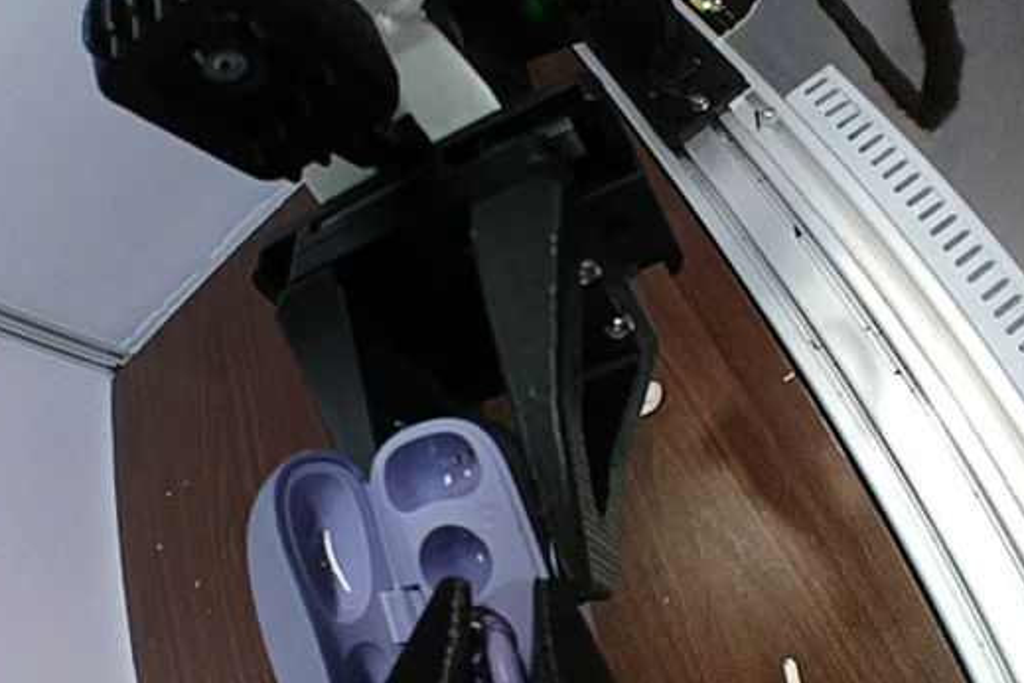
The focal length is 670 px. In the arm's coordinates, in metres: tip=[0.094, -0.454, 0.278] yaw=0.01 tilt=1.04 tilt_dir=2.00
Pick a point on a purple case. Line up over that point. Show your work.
Purple case: pixel (350, 553)
Going straight down, the gripper lands at: (806, 571)
Error right in the picture ≈ -0.026 m
Error up in the picture ≈ 0.007 m
Picture right, in the arm's axes = (cos(yaw), sin(yaw)) = (cos(0.01), sin(0.01)) = (1.000, 0.010)
Picture up, in the arm's axes = (-sin(yaw), cos(yaw)) = (-0.010, 1.000)
Move = error right × picture right + error up × picture up = -0.026 × (1.000, 0.010) + 0.007 × (-0.010, 1.000) = (-0.026, 0.007) m
Target = tip + move = (0.094, -0.454) + (-0.026, 0.007) = (0.068, -0.447) m
Distance to move = √((-0.026)² + 0.007²) = 0.027 m
Lined up before the move (within 0.02 m)? 0.027 ≥ 0.02, so no
